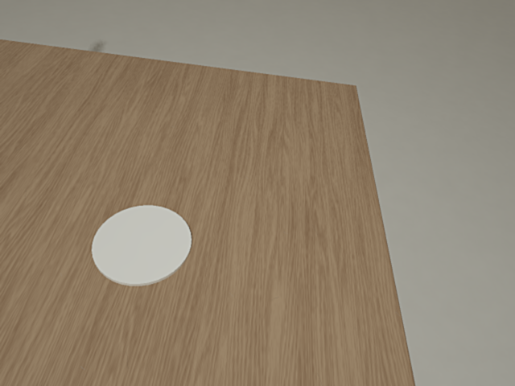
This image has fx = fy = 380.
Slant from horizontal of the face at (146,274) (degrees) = 0
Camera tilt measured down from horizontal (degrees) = 46
